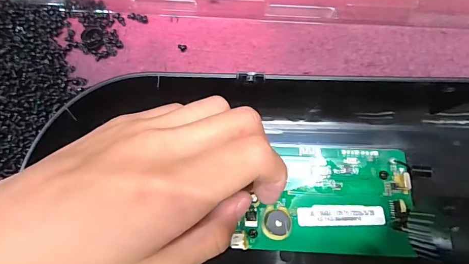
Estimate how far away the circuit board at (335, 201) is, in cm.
20.0
